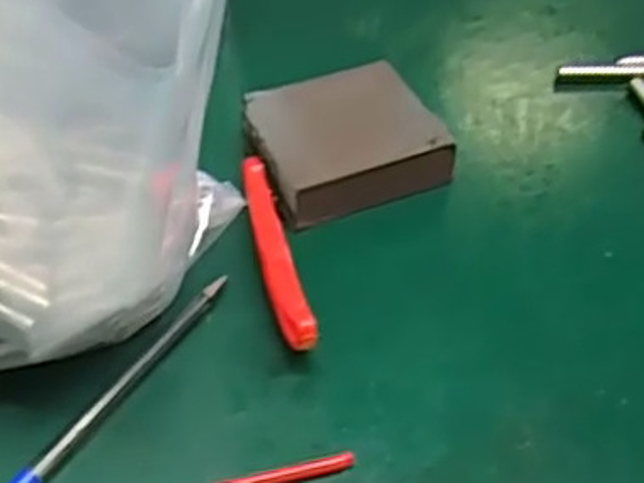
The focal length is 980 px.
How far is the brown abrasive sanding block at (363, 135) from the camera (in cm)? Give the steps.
Edges: (270, 178), (445, 124)
True size ≈ 8.3 cm
Size in the image = sqrt((445 - 270)^2 + (178 - 124)^2) = 183 px
Distance = focal length * true size / size in the image = 980 * 8.3 / 183 = 44.4 cm
